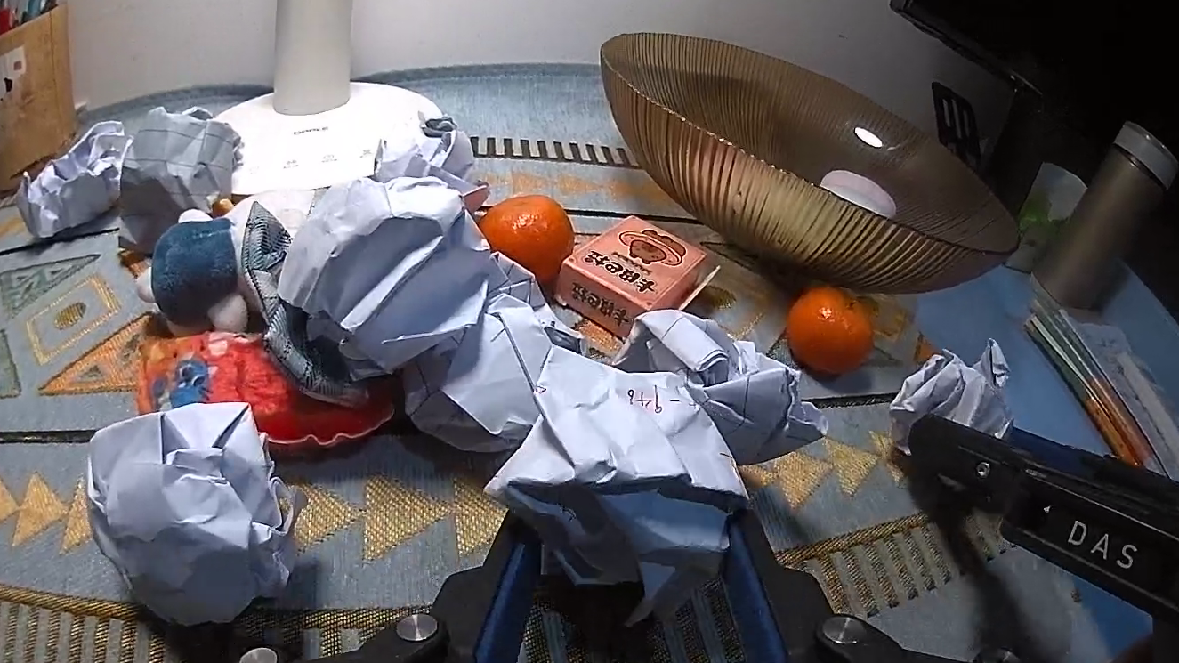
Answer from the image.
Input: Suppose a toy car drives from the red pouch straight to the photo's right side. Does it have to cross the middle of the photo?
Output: yes
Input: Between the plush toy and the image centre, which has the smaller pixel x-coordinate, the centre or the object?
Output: the object
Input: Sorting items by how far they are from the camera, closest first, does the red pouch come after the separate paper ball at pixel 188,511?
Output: yes
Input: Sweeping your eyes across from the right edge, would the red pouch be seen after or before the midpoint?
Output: after
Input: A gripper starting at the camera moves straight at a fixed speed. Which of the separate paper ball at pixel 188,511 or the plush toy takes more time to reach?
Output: the plush toy
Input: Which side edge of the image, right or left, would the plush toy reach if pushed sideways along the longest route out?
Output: right
